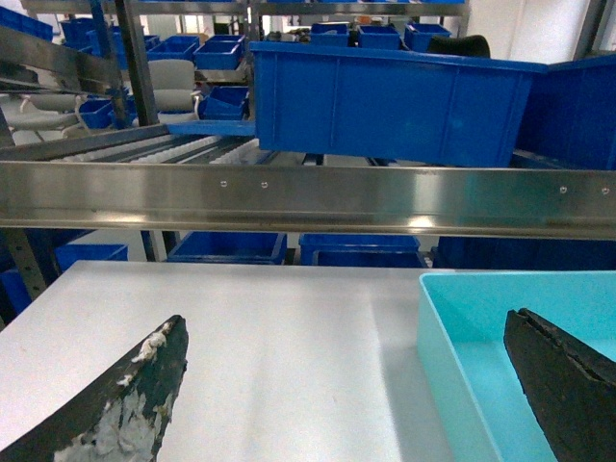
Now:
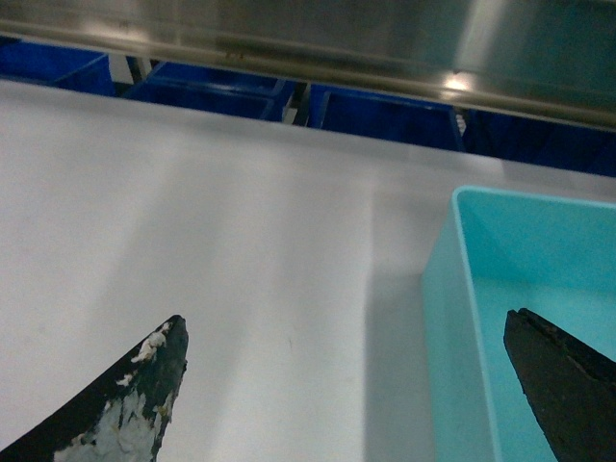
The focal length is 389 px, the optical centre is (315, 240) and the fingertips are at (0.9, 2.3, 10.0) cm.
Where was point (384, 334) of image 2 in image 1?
[399, 386]
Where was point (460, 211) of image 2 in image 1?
[428, 290]
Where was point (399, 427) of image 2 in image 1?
[424, 444]
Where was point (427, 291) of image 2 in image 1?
[422, 354]
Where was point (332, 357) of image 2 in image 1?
[364, 404]
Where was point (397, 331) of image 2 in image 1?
[408, 383]
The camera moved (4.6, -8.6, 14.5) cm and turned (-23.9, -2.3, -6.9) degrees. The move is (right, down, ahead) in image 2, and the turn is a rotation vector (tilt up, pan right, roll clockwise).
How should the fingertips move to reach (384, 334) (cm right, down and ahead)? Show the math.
In image 1: (399, 386)
Lens distortion: small
Corrected for the turn = (399, 386) rotated by (23.9, 2.3, 6.9) degrees = (402, 227)
Disparity in y = 227 - 334 = -107 px
Pixels from centre = 227 - 240 = -13 px
Depth = (focal length * move down - pixels from centre * move ahead) / disparity = (389 * (-8.6) - (-13) * 14.5) / (-107) = (-3345.4 - (-188.5)) / (-107) = -3156.9 / (-107) = 29.5 cm
Right of the camera = (x - centre x) * depth / focal length = (384 - 315) * 29.5 / 389 = 5.2 cm
Down from the camera = (y - centre y) * depth / focal length = (334 - 240) * 29.5 / 389 = 7.1 cm
From the fingertips = (right, down, depth) - fingertips = (5.2, 7.1, 29.5) - (0.9, 2.3, 10.0) = (4.3, 4.8, 19.5) cm
Between the fingers? no
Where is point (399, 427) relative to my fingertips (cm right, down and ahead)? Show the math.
In image 1: (424, 444)
Lens distortion: small
Corrected for the turn = (424, 444) rotated by (23.9, 2.3, 6.9) degrees = (414, 278)
Disparity in y = 278 - 427 = -149 px
Pixels from centre = 278 - 240 = 38 px
Depth = (focal length * move down - pixels from centre * move ahead) / disparity = (389 * (-8.6) - 38 * 14.5) / (-149) = (-3345.4 - 551) / (-149) = -3896.4 / (-149) = 26.2 cm
Right of the camera ≈ 5.7 cm
Down from the camera ≈ 12.8 cm
From the fingertips = (right, down, depth) - fingertips = (5.7, 12.8, 26.2) - (0.9, 2.3, 10.0) = (4.8, 10.5, 16.2) cm
Between the fingers? no
